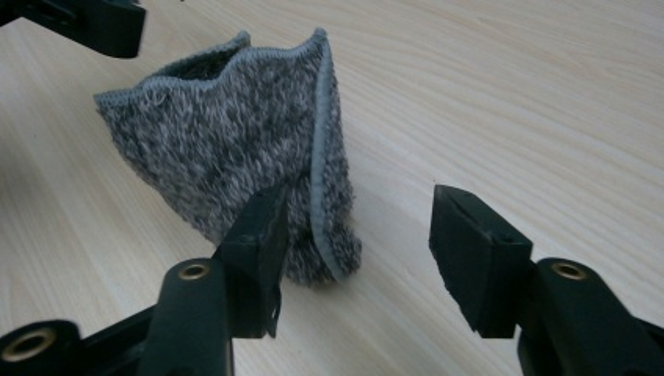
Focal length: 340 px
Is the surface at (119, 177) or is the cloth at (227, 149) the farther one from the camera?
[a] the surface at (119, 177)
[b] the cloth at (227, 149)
a
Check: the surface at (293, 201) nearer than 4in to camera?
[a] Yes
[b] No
b
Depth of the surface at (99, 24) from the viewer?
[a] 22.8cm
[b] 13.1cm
b
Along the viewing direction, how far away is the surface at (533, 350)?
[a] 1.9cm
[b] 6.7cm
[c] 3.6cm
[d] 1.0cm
b
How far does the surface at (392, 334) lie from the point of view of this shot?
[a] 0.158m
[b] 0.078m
a
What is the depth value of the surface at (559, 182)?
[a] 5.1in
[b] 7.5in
b
